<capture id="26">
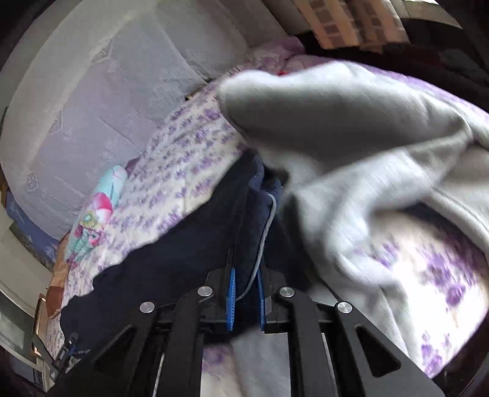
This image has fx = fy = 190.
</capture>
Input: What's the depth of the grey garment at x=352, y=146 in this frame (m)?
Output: 0.137
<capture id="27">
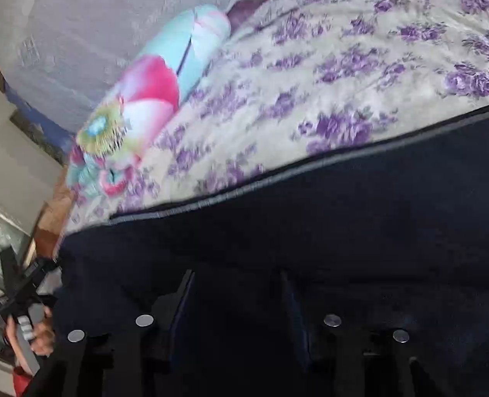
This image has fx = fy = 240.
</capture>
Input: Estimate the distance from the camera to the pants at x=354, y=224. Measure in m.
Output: 0.101
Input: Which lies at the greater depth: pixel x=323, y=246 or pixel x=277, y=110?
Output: pixel x=277, y=110
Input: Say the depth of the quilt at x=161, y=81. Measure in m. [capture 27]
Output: 0.310
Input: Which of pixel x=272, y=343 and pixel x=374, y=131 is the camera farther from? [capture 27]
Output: pixel x=374, y=131
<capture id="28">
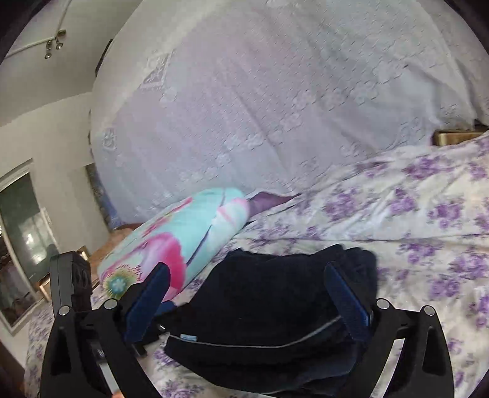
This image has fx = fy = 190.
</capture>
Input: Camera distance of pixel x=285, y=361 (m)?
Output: 0.126
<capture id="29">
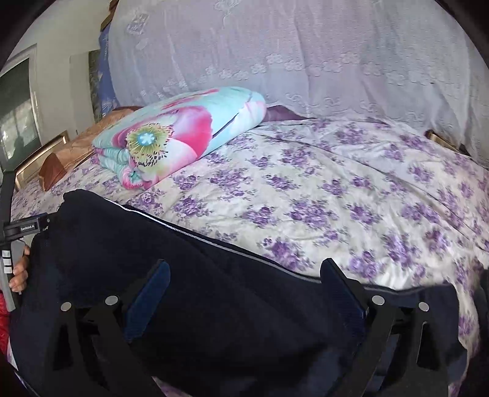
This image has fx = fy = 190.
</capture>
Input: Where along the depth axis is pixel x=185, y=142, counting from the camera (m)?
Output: 0.332
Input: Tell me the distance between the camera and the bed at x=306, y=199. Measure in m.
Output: 0.302
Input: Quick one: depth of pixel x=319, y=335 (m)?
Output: 0.139
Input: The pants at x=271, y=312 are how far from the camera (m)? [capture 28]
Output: 0.187
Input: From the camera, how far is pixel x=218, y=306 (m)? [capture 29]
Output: 0.159
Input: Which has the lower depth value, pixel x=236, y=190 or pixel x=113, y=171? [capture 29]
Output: pixel x=236, y=190
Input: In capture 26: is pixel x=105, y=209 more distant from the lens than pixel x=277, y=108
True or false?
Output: True.
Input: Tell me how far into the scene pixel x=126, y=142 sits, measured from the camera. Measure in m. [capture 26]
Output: 0.754
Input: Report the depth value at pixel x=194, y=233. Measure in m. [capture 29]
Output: 0.247
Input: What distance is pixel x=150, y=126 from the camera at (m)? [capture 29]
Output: 0.303
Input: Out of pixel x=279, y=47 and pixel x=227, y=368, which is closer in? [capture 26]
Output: pixel x=227, y=368
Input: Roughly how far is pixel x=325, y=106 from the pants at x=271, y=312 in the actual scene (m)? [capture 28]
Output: 0.340
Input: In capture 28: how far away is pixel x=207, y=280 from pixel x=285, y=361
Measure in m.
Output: 0.191
